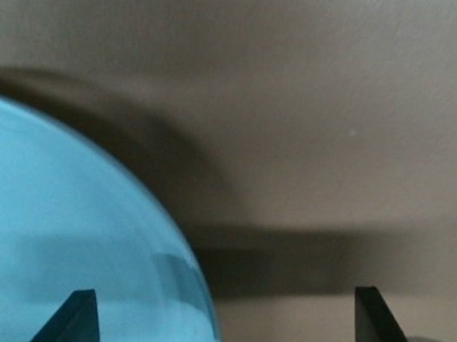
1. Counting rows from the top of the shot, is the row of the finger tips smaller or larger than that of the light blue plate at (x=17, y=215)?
larger
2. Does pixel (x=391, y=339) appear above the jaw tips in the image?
no
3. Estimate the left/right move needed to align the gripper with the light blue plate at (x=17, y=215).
left 3.0 inches
